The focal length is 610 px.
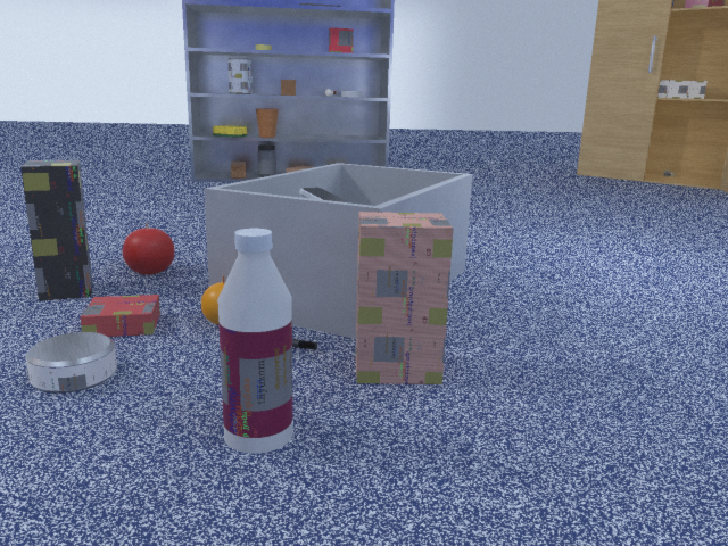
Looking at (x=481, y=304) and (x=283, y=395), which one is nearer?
(x=283, y=395)

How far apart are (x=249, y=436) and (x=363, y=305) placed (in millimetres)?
179

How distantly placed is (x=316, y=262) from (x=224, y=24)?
158.2 cm

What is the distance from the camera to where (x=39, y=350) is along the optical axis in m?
0.62

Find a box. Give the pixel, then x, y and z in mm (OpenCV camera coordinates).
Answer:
(57, 229), at (-430, -61, 850)

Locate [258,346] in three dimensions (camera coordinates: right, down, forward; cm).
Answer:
(-8.6, 6.0, 49.2)

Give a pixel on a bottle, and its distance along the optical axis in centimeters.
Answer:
(256, 348), 49.3 centimeters

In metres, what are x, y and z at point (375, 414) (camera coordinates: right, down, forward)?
(0.012, 0.138, 0.588)

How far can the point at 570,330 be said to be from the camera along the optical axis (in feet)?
2.67

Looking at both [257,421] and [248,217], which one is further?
[248,217]

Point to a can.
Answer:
[71, 362]

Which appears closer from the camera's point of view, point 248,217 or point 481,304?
point 248,217

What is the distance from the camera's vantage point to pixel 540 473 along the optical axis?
1.651ft

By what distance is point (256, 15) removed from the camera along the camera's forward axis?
2.05m

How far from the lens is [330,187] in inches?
43.38

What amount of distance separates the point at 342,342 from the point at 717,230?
1155 mm

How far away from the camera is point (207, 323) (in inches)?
31.63

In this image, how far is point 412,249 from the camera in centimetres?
60.8

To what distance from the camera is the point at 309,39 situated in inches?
82.37

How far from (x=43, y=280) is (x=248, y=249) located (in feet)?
1.72
